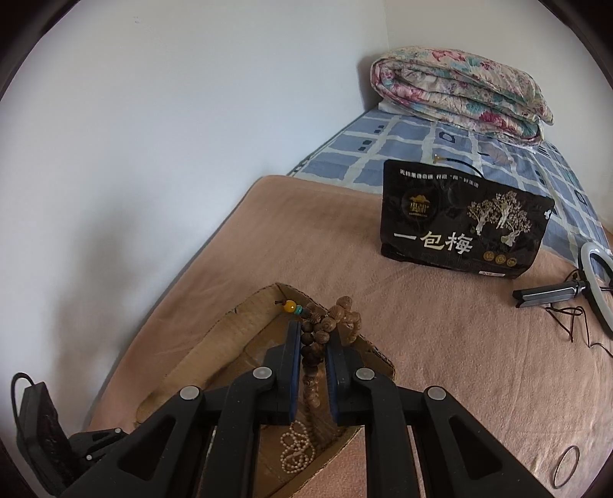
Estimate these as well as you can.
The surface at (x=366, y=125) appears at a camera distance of 0.71 m.
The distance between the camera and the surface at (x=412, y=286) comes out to 0.30 m.
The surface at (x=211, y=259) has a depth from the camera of 0.39 m.
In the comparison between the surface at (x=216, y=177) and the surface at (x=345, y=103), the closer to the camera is the surface at (x=216, y=177).
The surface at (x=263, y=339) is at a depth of 0.28 m.
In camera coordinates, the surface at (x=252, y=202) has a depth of 0.45 m.
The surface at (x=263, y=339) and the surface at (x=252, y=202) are 0.28 m apart.
